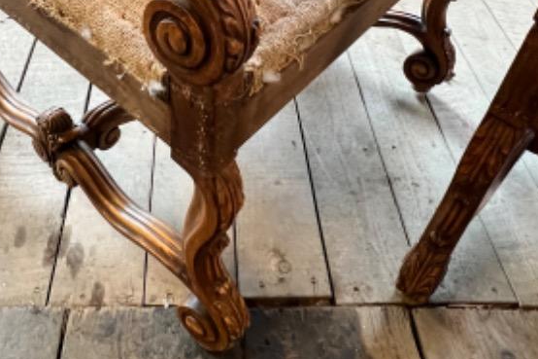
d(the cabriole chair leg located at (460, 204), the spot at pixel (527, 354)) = 285 mm
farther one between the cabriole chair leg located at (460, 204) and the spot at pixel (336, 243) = The spot at pixel (336, 243)
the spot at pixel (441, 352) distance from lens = 1159 mm
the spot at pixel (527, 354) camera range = 1166 mm
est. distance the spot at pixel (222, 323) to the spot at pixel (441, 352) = 362 mm
